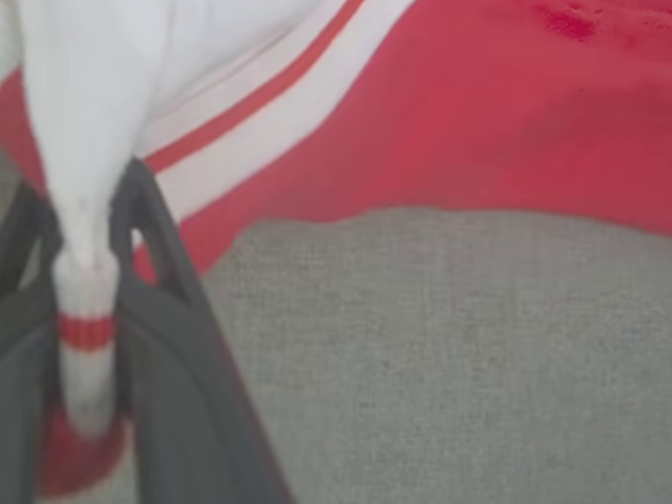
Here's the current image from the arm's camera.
Of the fabric at x=87, y=326 and the spot at x=376, y=226, the one nearer the lens is the fabric at x=87, y=326.
Of the spot at x=560, y=202 and the spot at x=443, y=158, the one nearer the lens is the spot at x=443, y=158.
Of the spot at x=456, y=483 and the spot at x=268, y=375, the one nearer the lens is the spot at x=268, y=375.
Taking depth into account, the spot at x=260, y=380 and the fabric at x=87, y=326 are 4.8in apart.
A string stretched from the spot at x=560, y=202 to the spot at x=443, y=158 would measure 2.1in.
The distance between the lens and the spot at x=260, y=380 is 7.8in.
